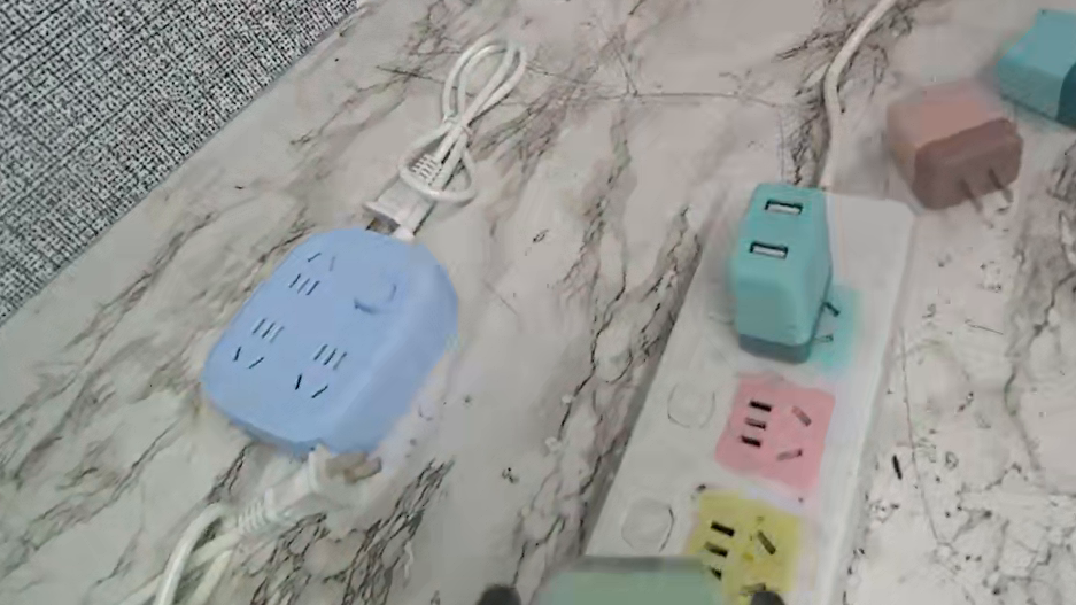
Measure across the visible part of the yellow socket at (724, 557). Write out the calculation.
Actual size ≈ 3.3 cm
Edges: (686, 549), (796, 572)
Size in pixels = √((796 − 686)² + (572 − 549)²) = 112 px
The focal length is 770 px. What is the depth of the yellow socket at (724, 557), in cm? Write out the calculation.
Depth = focal length × actual size / size in pixels = 770 × 3.3 / 112 = 22.7 cm
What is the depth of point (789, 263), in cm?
23.9
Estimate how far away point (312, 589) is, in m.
0.290
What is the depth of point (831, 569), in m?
0.227
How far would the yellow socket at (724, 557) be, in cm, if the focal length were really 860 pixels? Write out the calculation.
Depth = focal length × actual size / size in pixels = 860 × 3.3 / 112 = 25.3 cm
